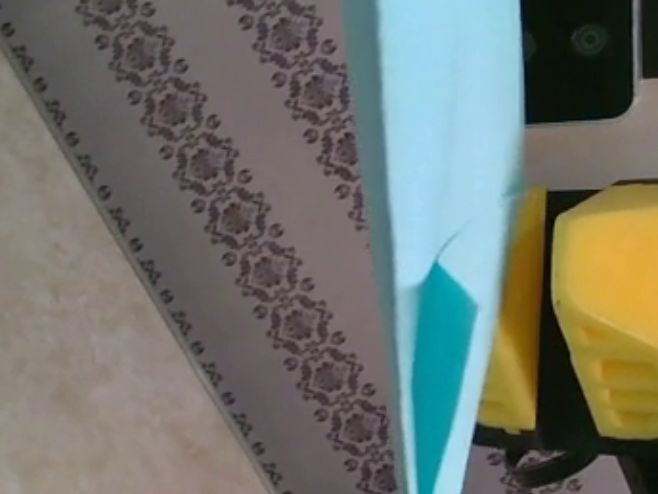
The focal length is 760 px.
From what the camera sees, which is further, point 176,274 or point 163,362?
point 176,274

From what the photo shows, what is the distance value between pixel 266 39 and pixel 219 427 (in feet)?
1.152

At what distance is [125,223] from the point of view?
0.754 metres

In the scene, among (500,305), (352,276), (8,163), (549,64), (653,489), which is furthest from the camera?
(352,276)

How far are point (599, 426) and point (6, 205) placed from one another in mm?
512

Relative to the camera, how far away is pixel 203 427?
2.078 feet

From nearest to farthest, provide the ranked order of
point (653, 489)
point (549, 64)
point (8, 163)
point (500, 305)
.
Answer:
point (500, 305) → point (549, 64) → point (653, 489) → point (8, 163)

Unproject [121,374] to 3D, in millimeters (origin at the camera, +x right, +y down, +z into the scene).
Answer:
(-154, 96, 580)

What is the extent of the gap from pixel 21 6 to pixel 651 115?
0.701 meters

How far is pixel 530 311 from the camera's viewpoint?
163 millimetres

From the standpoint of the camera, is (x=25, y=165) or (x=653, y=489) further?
(x=25, y=165)

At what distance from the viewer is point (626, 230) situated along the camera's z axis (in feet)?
0.371

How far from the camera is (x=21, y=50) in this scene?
2.475 feet

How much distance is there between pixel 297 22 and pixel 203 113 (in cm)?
12.1

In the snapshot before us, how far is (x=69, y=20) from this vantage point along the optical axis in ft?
2.449

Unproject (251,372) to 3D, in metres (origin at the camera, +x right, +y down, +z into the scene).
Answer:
(-0.075, 0.124, 0.746)

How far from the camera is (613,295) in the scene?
0.369ft

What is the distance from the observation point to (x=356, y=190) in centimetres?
71.4

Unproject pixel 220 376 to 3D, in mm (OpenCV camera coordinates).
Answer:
(-105, 128, 750)

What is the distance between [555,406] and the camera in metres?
0.168

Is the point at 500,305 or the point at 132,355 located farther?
the point at 132,355

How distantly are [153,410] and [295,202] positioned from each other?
0.240 m

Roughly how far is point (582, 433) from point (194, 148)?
2.023 ft
